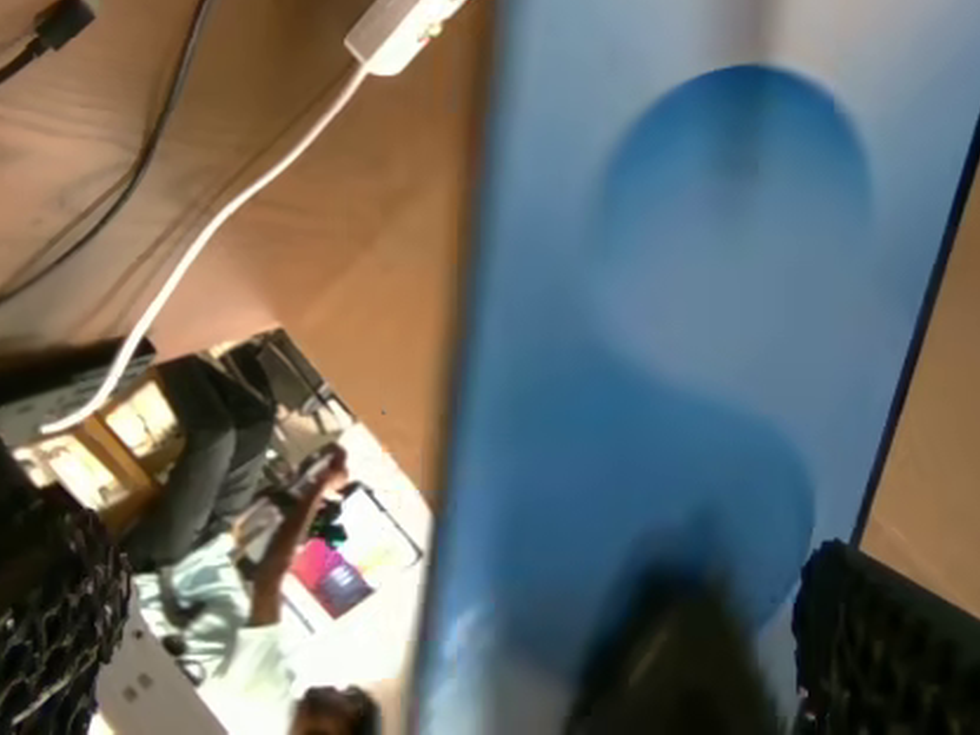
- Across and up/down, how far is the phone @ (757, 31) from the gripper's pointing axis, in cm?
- Right: 3.7 cm and up: 6.2 cm
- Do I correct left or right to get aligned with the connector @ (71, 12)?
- Left
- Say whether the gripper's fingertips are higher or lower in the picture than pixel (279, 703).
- Higher
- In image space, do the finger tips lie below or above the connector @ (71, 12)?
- Below
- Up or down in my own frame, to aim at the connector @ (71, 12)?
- Up
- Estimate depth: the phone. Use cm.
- About 9.4 cm
